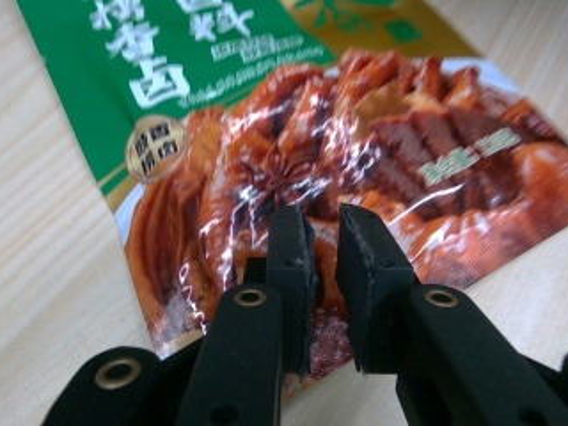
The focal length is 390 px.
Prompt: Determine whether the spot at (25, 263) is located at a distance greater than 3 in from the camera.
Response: yes

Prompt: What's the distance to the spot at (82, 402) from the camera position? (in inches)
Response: 2.0

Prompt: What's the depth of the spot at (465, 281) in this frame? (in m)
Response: 0.119

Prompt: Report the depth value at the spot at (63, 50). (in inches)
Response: 6.3

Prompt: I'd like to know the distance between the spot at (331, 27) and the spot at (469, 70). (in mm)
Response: 59

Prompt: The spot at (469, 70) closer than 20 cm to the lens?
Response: yes

